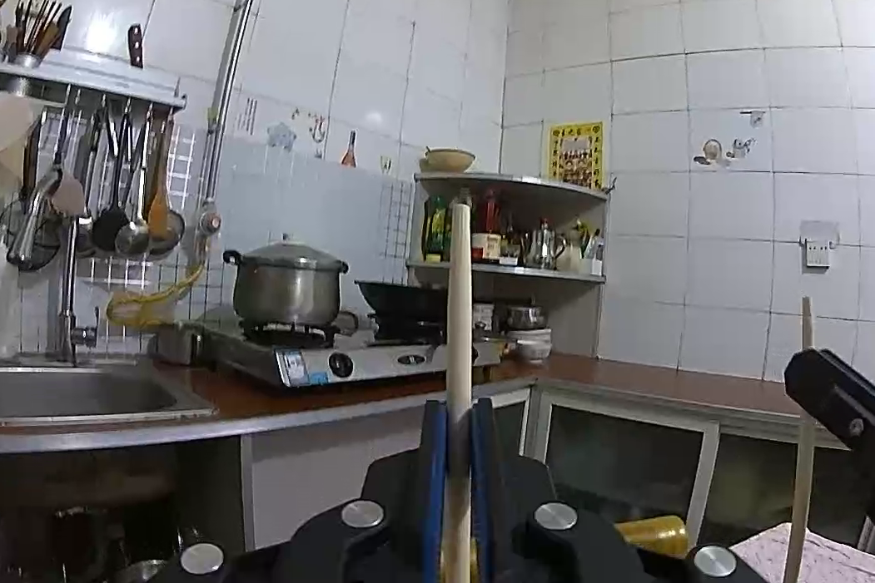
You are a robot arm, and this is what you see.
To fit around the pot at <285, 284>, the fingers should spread 22.9 cm.
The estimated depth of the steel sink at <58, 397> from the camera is 67.8 cm.
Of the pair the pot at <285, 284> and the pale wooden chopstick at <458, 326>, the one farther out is the pot.
